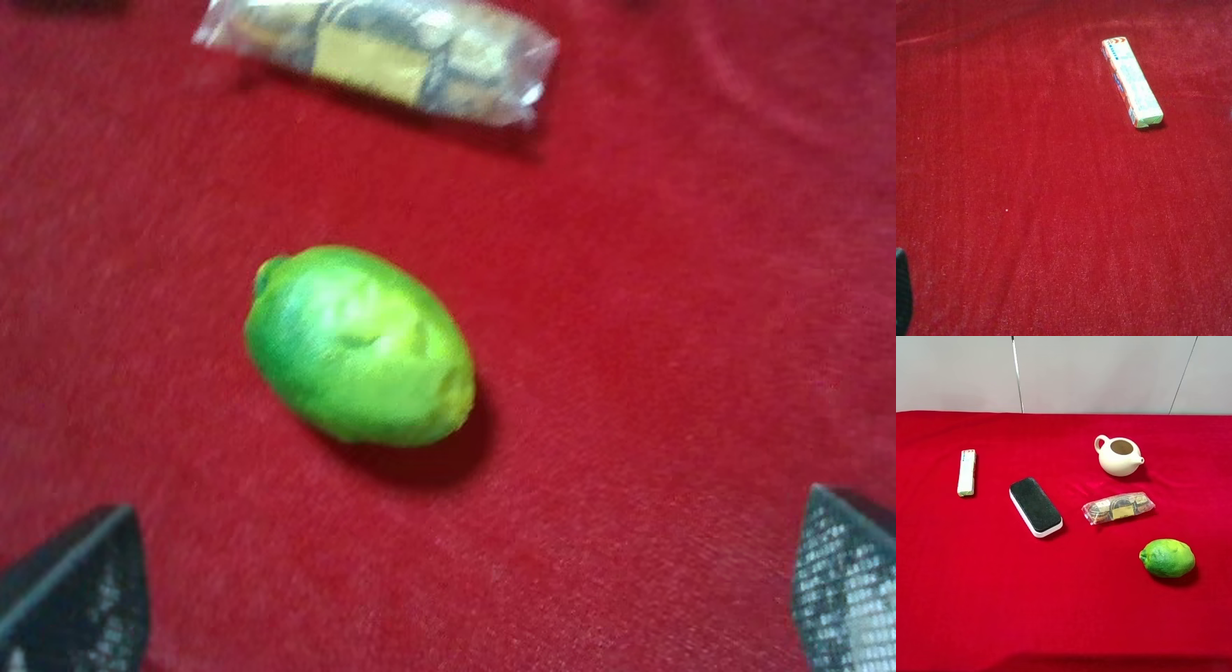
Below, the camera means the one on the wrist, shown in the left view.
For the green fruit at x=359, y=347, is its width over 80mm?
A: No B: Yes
A
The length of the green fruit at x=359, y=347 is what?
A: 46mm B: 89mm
B
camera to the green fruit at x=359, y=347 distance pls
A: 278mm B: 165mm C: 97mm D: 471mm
A
